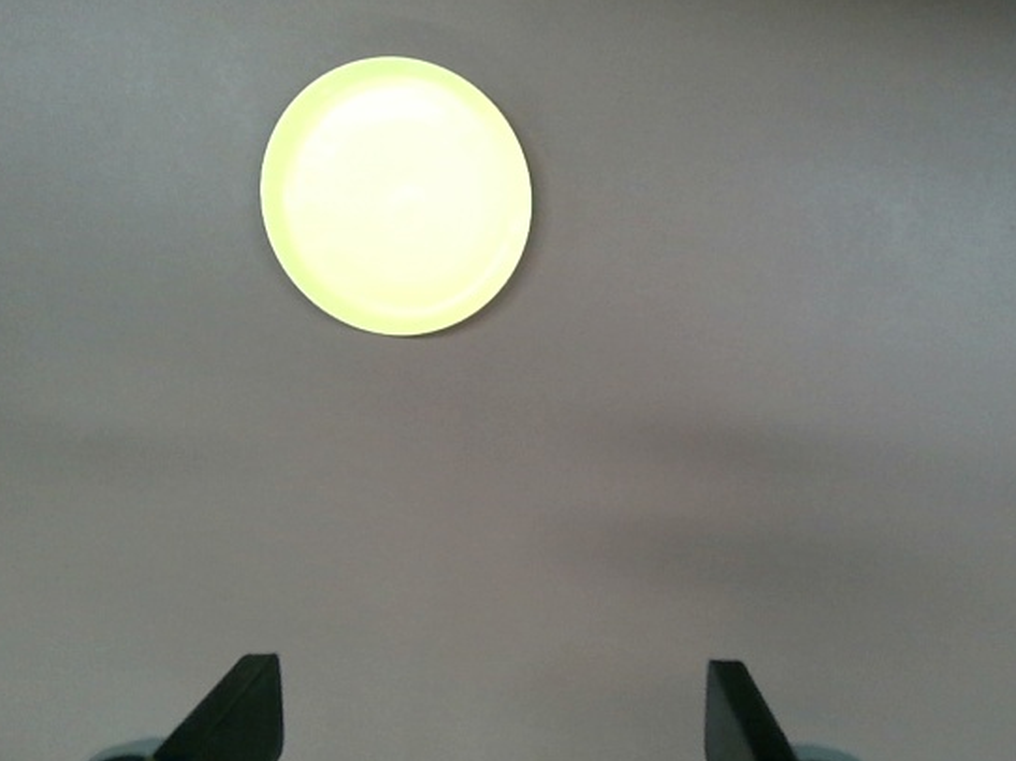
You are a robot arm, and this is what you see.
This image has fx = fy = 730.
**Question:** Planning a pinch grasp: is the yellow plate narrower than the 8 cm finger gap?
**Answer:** no

